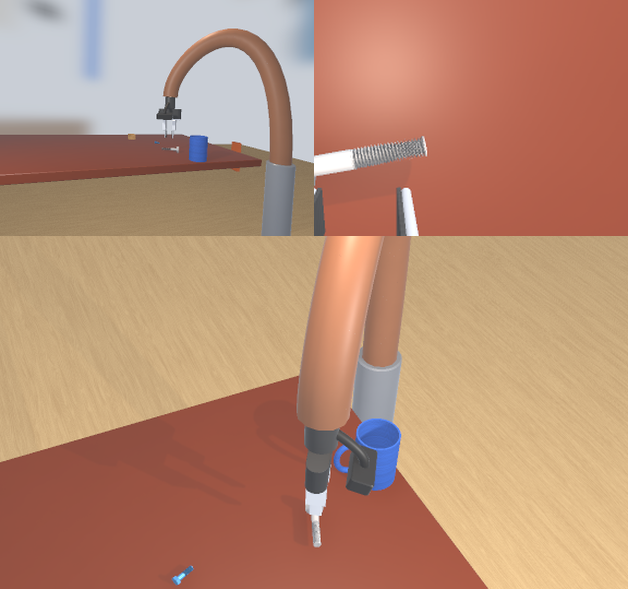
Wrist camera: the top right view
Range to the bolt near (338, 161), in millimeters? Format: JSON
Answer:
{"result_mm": 130}
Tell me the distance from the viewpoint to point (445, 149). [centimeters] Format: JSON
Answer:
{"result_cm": 16.8}
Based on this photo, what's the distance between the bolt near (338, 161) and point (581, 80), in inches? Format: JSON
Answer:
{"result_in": 5.7}
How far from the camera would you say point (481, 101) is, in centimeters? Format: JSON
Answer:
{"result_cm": 16.7}
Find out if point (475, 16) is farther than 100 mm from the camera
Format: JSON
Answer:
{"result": true}
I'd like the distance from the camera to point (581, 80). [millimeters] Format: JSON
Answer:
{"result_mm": 181}
